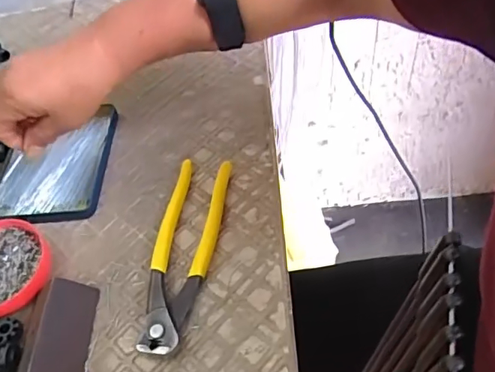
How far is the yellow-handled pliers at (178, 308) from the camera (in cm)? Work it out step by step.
Edges: (190, 159), (142, 353)
True size across the line of sight ≈ 15.1 cm
Size in the image = √((190 - 142)² + (353 - 159)²) = 200 px
Focal length ≈ 500 px
Distance = focal length × true size / size in the image = 500 × 15.1 / 200 = 37.8 cm
